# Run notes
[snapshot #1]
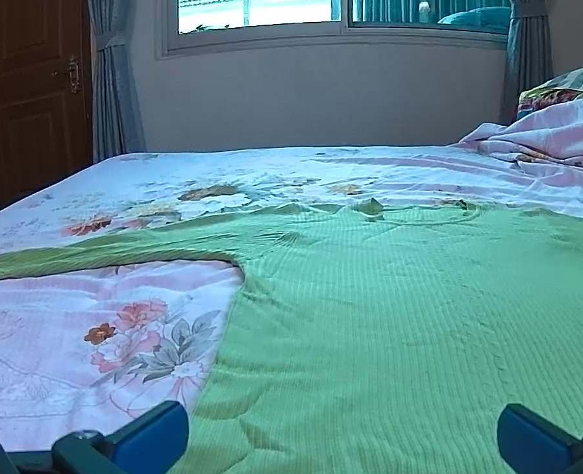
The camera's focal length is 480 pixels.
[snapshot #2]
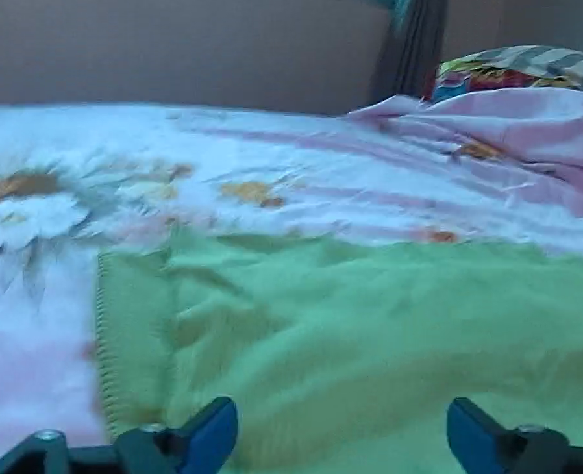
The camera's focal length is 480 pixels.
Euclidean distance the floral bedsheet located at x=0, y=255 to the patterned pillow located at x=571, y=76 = 103 centimetres
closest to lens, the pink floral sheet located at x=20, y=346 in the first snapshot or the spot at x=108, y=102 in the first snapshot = the pink floral sheet located at x=20, y=346 in the first snapshot
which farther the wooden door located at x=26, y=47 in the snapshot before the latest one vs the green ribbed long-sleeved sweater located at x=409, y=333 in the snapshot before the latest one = the wooden door
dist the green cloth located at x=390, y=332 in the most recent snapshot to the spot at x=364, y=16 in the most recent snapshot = 169 centimetres
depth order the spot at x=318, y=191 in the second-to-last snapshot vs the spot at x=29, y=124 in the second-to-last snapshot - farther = the spot at x=29, y=124 in the second-to-last snapshot
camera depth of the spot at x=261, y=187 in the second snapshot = 52 centimetres
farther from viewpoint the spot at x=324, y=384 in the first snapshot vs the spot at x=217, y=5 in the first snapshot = the spot at x=217, y=5 in the first snapshot
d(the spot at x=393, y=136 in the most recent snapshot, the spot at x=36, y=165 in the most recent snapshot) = 70 centimetres
